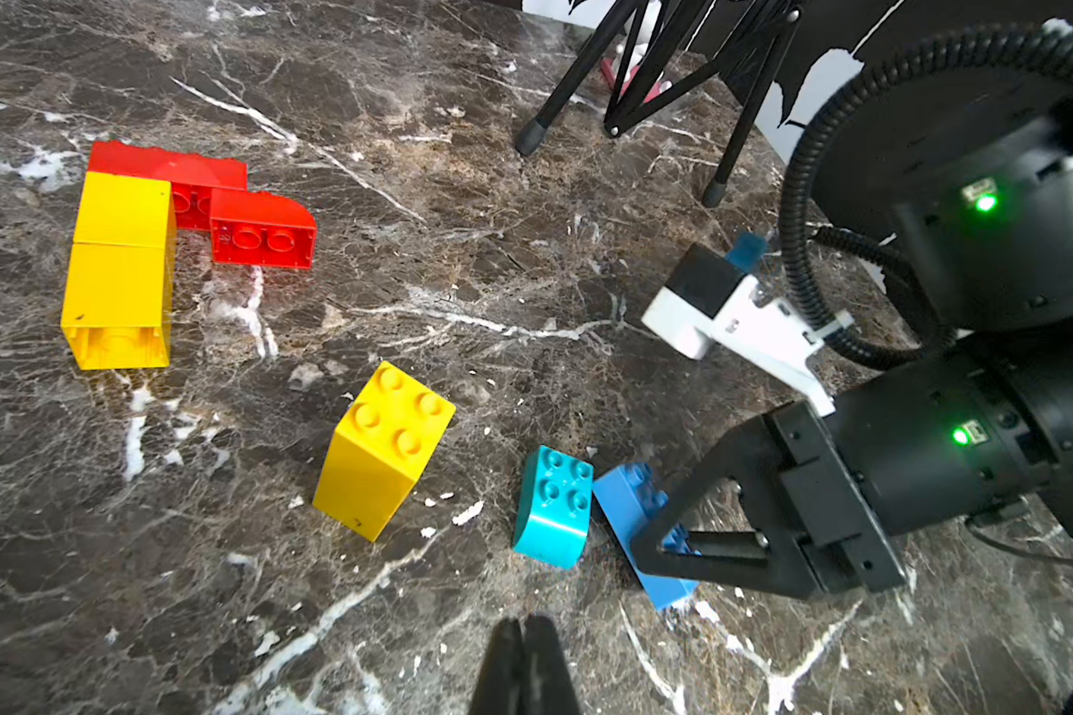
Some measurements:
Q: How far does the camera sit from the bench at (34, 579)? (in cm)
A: Depth: 17.7 cm.
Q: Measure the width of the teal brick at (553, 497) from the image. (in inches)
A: My estimate is 1.4 in.
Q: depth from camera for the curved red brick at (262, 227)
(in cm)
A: Estimated at 25.9 cm.
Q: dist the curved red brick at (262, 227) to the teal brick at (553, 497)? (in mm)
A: Around 193 mm.
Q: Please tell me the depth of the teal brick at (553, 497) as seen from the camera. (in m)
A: 0.250 m from the camera.
